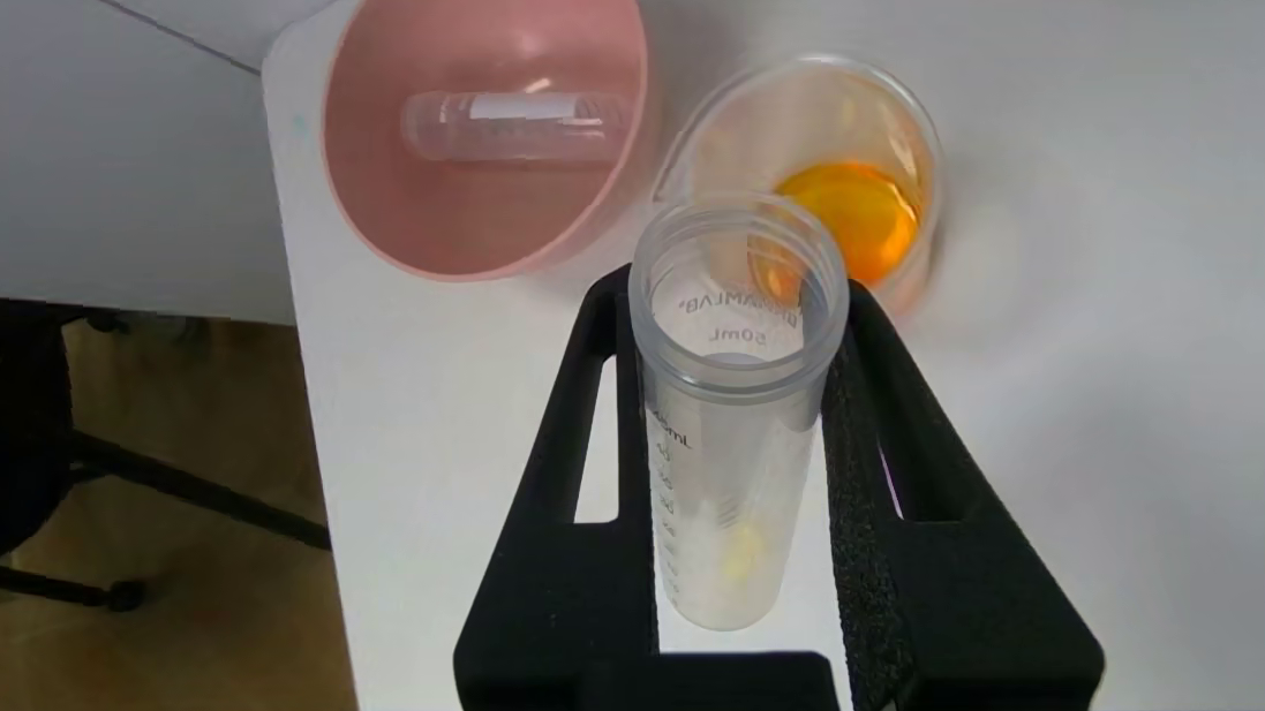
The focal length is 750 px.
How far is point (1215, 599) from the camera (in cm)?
26.4
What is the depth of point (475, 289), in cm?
38.9
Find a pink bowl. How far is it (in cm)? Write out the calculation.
Location: (502, 9)
Edge pixels: (324, 108), (647, 89)
Apparent size = √((647 − 324)² + (108 − 89)²) = 324 px
Real size ≈ 13.9 cm
Depth = focal length × real size ÷ apparent size = 750 × 13.9 ÷ 324 = 32.2 cm
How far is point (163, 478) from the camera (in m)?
0.991
